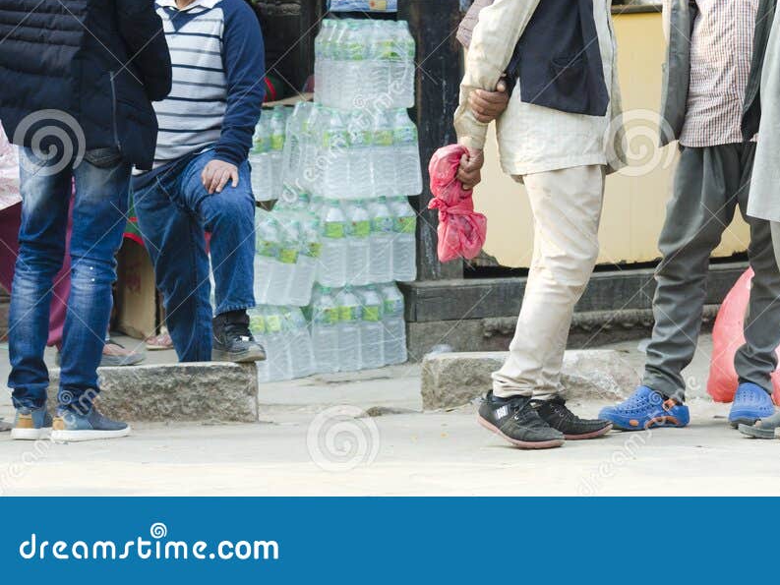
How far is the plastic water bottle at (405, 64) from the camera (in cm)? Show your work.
Edge pixels: (404, 21), (403, 107)
Real span ~ 36.5 cm
Span in pixels = sqrt((404 - 403)**2 + (107 - 21)**2) = 86 px
Focal length ~ 4040 px
Distance from the camera = focal length * real span / span in pixels = 4040 * 36.5 / 86 = 1714.7 cm
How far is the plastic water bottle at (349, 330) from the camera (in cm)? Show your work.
Edge pixels: (349, 289), (351, 371)
Real span ~ 34.4 cm
Span in pixels = sqrt((351 - 349)**2 + (371 - 289)**2) = 82 px
Distance from the camera = focal length * real span / span in pixels = 4040 * 34.4 / 82 = 1694.8 cm
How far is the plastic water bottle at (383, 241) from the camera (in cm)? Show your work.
Edge pixels: (382, 200), (381, 283)
Real span ~ 35.1 cm
Span in pixels = sqrt((382 - 381)**2 + (283 - 200)**2) = 83 px
Distance from the camera = focal length * real span / span in pixels = 4040 * 35.1 / 83 = 1708.5 cm
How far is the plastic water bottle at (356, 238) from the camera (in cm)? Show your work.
Edge pixels: (358, 201), (357, 286)
Real span ~ 35.3 cm
Span in pixels = sqrt((358 - 357)**2 + (286 - 201)**2) = 85 px
Distance from the camera = focal length * real span / span in pixels = 4040 * 35.3 / 85 = 1677.8 cm
